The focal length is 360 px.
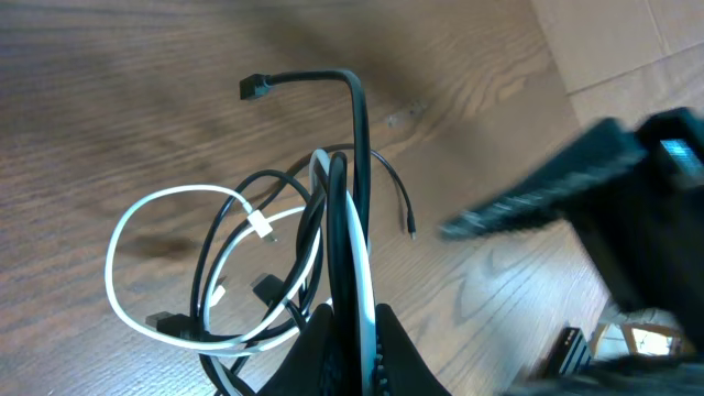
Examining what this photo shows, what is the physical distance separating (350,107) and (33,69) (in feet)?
0.881

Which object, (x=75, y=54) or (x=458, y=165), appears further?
(x=458, y=165)

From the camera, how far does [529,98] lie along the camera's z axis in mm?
659

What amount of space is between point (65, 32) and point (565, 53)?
32.94 inches

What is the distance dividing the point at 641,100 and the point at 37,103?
905 mm

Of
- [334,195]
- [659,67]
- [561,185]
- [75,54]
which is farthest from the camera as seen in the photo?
[659,67]

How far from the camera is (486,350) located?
467 mm

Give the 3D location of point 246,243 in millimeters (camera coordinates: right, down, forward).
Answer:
(-93, 39, 308)

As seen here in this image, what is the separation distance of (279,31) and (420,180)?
0.234m

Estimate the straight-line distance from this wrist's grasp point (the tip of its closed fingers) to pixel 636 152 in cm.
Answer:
12.4

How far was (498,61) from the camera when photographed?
61.9 cm

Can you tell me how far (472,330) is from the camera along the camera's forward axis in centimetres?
45.6

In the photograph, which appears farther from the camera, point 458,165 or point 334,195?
point 458,165

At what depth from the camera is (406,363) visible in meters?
0.065

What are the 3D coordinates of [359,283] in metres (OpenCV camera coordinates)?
(0.001, 0.019, 0.079)

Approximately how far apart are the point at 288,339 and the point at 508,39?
0.638m

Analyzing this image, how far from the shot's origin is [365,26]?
0.440 metres

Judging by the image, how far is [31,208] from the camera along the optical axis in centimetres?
23.0

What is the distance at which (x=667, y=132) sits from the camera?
138 millimetres

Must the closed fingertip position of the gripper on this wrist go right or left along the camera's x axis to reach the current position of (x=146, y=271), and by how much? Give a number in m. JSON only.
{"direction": "left", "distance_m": 0.152}

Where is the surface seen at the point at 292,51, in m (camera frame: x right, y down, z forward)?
(-0.065, -0.153, 0.370)

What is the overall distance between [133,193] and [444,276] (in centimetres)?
34.5

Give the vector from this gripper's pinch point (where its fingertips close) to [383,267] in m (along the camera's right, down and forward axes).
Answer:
(0.032, 0.042, 0.295)

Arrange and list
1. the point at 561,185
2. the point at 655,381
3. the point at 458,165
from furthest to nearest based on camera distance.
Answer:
the point at 458,165
the point at 561,185
the point at 655,381

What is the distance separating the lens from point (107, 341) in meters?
0.240

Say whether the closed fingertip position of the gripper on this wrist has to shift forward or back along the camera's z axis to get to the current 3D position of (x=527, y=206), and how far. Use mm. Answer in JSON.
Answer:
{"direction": "forward", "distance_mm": 63}

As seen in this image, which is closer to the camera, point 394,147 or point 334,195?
point 334,195
